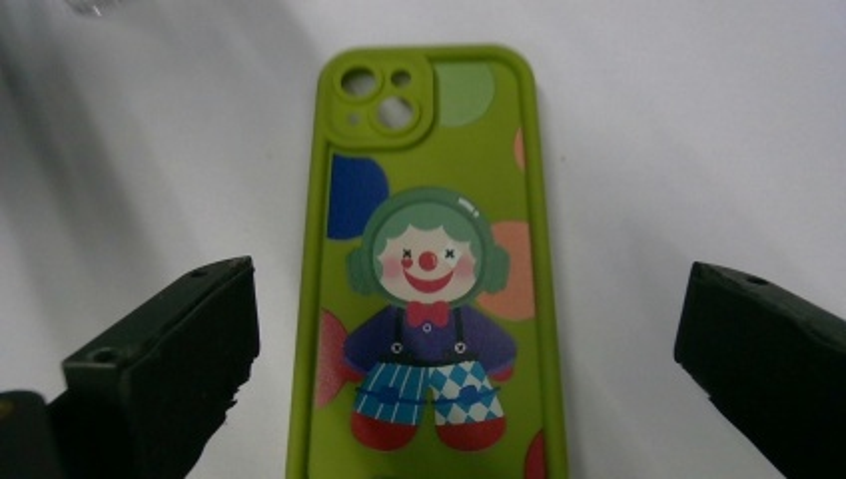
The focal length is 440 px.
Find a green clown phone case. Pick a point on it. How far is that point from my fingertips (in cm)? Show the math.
Where the fingertips would meet: pixel (457, 264), depth ≈ 11.2 cm
Green clown phone case: pixel (427, 376), depth ≈ 12.2 cm
Ahead = object depth − fingertip depth = 12.2 − 11.2 = 1.0 cm
Right of the fingertips ≈ -0.7 cm
Down from the fingertips ≈ 3.2 cm
Straight-line distance = √(ahead² + right² + down²) = √(1.0² + (-0.7)² + 3.2²) = 3.4 cm
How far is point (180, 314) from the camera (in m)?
0.061
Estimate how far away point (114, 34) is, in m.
0.178
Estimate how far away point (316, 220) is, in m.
0.137
